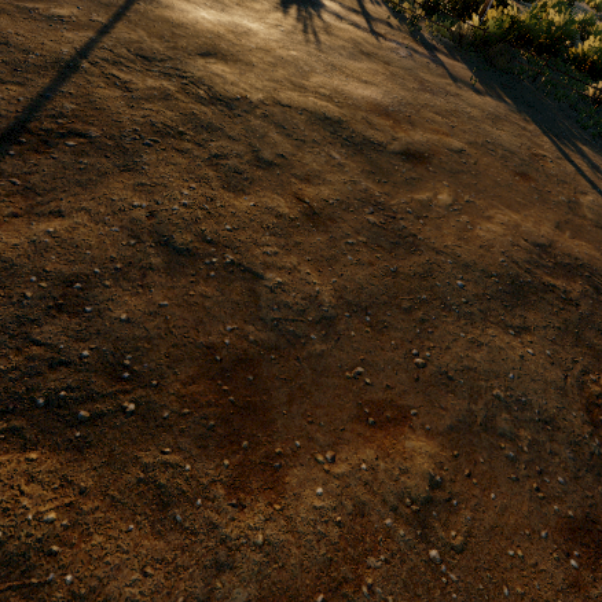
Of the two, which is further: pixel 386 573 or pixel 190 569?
pixel 386 573

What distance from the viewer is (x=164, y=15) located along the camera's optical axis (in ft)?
27.0

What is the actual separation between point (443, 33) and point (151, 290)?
16.6 metres

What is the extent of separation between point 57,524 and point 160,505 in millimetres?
595

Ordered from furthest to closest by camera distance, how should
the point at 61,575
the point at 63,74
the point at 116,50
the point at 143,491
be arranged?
the point at 116,50 > the point at 63,74 > the point at 143,491 > the point at 61,575

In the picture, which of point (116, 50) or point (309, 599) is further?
point (116, 50)

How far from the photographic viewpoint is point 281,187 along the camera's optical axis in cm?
587

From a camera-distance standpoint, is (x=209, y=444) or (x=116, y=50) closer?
(x=209, y=444)

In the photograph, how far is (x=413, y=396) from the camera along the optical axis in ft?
14.2

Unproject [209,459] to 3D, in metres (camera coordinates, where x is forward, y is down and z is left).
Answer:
(3.38, 1.14, 0.67)

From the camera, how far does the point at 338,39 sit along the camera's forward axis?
11.1 meters

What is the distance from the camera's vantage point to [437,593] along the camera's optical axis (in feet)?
10.7

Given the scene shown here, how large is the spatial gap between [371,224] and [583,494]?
3.69m

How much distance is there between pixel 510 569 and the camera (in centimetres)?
354

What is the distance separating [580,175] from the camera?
10103 millimetres

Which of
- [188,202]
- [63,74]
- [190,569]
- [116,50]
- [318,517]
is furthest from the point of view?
[116,50]

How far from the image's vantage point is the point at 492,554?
3.57m

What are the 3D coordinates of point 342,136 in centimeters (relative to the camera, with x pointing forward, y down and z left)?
(735, -287, -73)

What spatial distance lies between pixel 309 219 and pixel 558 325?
140 inches

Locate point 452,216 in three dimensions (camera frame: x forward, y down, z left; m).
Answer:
(6.78, -1.36, -2.40)

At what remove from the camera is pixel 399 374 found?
444cm

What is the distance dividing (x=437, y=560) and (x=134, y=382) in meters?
2.64

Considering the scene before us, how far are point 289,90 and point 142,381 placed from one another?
6.26 meters
